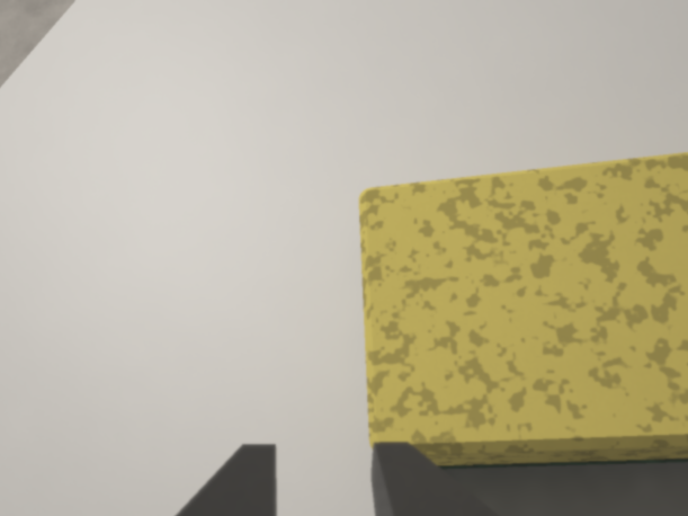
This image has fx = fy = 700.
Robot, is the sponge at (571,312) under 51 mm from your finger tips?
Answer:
no
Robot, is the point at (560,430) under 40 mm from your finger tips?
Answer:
no
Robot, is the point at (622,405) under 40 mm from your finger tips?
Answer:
no
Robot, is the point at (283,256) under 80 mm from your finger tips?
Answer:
no
